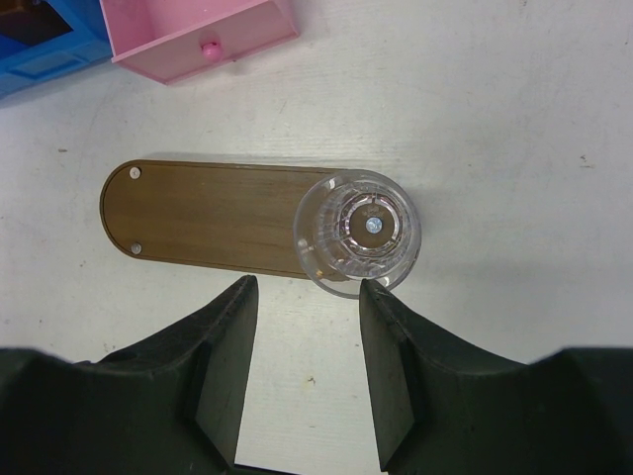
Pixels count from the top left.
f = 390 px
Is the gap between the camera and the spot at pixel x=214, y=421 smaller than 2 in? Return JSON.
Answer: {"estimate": false}
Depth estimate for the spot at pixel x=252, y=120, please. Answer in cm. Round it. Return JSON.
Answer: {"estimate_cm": 38}
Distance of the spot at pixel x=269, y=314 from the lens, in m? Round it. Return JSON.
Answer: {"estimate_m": 0.39}
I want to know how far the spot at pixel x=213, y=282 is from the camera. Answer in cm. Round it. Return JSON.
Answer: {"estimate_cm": 41}
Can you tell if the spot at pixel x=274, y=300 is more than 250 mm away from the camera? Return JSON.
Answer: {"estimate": true}
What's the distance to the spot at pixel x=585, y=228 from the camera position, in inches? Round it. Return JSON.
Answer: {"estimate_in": 13}
